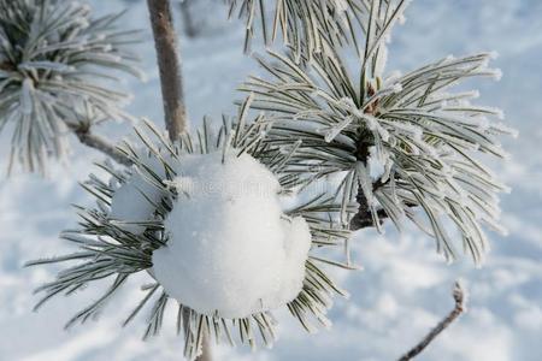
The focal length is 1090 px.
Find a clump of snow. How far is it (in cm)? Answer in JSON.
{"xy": [230, 240], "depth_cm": 49.5}
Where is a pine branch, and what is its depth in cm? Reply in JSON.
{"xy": [100, 145], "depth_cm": 74.1}
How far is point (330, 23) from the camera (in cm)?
58.0
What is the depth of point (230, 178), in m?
0.50
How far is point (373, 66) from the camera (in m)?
0.57
